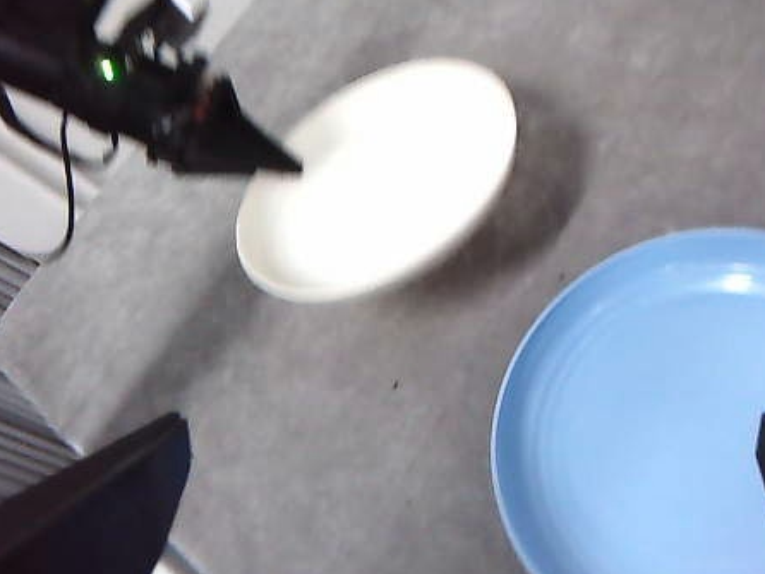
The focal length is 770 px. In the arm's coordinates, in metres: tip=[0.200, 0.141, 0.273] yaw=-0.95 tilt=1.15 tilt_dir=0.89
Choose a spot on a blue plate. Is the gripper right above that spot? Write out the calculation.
Blue plate: at (717, 434)
Going straight down, the gripper lands: below the picture
Offset right in the picture ~ -0.011 m
Offset up in the picture ~ 0.109 m
Picture right, in the arm's axes = (cos(yaw), sin(yaw)) = (cos(-0.95), sin(-0.95)) = (0.582, -0.813)
Picture up, in the arm's axes = (-sin(yaw), cos(yaw)) = (0.813, 0.582)
Move = offset right * picture right + offset up * picture up = -0.011 * (0.582, -0.813) + 0.109 * (0.813, 0.582) = (0.082, 0.072) m
New position = tip + move = (0.200, 0.141) + (0.082, 0.072) = (0.282, 0.213) m
Length of the move = sqrt(0.082**2 + 0.072**2) = 0.109 m
Lined up (within 0.02 m)? 0.109 >= 0.02, so no
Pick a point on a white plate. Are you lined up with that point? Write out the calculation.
White plate: at (383, 177)
Going straight down, the gripper lands: below the picture
Offset right in the picture ~ -0.186 m
Offset up in the picture ~ 0.325 m
Picture right, in the arm's axes = (cos(yaw), sin(yaw)) = (cos(-0.95), sin(-0.95)) = (0.582, -0.813)
Picture up, in the arm's axes = (-sin(yaw), cos(yaw)) = (0.813, 0.582)
Move = offset right * picture right + offset up * picture up = -0.186 * (0.582, -0.813) + 0.325 * (0.813, 0.582) = (0.156, 0.340) m
New position = tip + move = (0.200, 0.141) + (0.156, 0.340) = (0.356, 0.481) m
Length of the move = sqrt(0.156**2 + 0.340**2) = 0.374 m
Lined up (within 0.02 m)? 0.374 >= 0.02, so no
